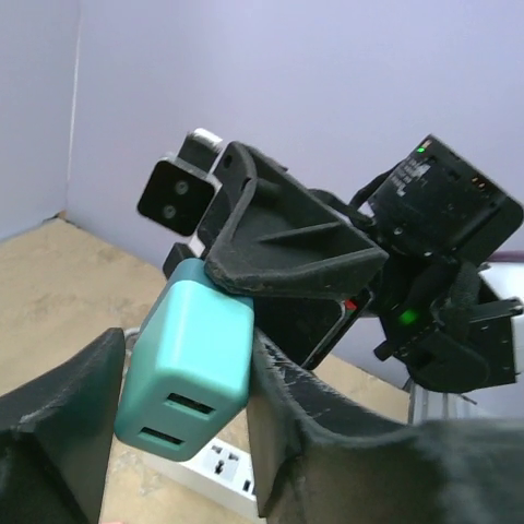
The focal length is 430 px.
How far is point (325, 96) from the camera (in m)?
0.594
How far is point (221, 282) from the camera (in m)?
0.123
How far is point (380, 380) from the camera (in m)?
0.660
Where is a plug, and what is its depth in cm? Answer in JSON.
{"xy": [185, 377], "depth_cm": 10.5}
